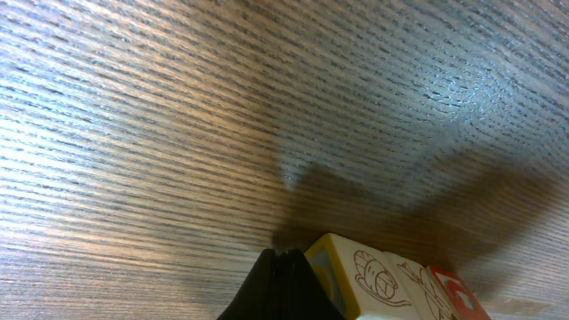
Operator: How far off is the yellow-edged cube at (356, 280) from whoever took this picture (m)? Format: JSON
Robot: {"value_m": 0.089}
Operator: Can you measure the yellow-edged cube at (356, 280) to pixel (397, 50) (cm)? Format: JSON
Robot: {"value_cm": 6.7}
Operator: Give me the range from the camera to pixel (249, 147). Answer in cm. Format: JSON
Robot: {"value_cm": 7.7}
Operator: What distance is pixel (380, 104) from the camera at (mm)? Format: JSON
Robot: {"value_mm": 77}
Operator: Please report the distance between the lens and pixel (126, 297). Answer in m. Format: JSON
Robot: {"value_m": 0.105}
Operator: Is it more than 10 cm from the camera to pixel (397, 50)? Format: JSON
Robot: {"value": false}
